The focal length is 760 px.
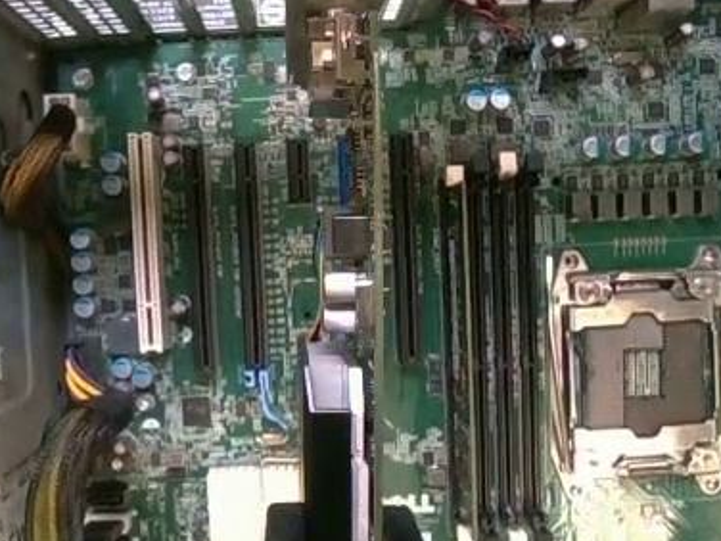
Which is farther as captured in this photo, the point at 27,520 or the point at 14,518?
the point at 14,518

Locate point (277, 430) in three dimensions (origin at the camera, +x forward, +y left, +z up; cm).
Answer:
(30.5, 3.4, -6.5)

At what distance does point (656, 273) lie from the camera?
315 mm

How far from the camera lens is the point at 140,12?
0.263 meters

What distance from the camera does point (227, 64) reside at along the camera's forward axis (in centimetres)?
29.8

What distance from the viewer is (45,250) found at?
285 millimetres

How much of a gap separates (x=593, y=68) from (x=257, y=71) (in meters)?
0.133

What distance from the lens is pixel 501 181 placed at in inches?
11.99

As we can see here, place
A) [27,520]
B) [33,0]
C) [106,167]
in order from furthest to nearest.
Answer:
[106,167], [33,0], [27,520]

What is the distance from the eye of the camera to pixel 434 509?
31.3cm

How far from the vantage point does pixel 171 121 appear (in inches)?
11.66

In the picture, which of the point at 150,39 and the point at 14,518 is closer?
the point at 14,518

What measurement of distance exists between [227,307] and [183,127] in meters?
0.074

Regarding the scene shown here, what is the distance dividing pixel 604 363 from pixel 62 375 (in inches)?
8.60

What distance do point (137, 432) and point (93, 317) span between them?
0.050 meters

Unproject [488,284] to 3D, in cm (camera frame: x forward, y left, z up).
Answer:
(31.0, -5.0, -0.6)

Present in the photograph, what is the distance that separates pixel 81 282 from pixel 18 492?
3.21 inches

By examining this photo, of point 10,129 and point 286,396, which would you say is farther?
point 286,396

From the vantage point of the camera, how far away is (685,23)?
0.303 metres

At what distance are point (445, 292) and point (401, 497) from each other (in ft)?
0.282

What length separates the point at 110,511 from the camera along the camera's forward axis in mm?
297

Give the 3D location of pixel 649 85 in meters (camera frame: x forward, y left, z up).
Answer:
(0.314, -0.114, 0.073)

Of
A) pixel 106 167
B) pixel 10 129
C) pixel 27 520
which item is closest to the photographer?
pixel 27 520
